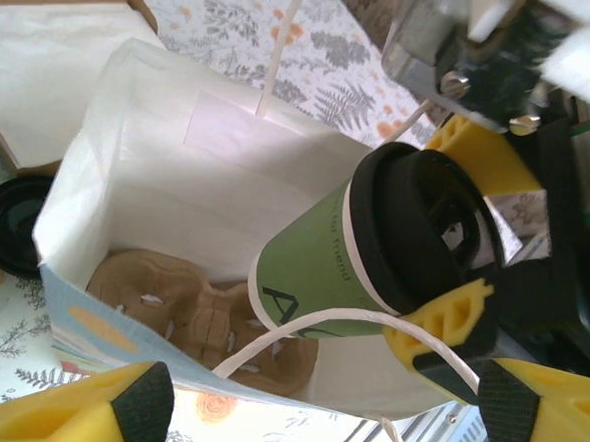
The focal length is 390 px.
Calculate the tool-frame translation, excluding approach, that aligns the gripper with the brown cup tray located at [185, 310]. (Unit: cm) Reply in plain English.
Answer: The sideways and vertical offset from the gripper's axis to the brown cup tray located at [185, 310] is 12.9 cm left and 15.4 cm down.
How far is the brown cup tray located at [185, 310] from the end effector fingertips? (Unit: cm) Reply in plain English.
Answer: The brown cup tray located at [185, 310] sits 30.7 cm from the gripper's fingertips.
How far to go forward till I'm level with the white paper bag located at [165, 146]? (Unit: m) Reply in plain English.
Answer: The approach-axis offset between the TCP and the white paper bag located at [165, 146] is 0.181 m.
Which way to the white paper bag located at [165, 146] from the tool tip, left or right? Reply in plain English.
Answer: From the hand's current position, the white paper bag located at [165, 146] is to the left.
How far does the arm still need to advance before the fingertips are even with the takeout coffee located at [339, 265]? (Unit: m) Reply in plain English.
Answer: Projected onto the approach axis, the distance from the fingertips to the takeout coffee located at [339, 265] comes to 0.066 m.
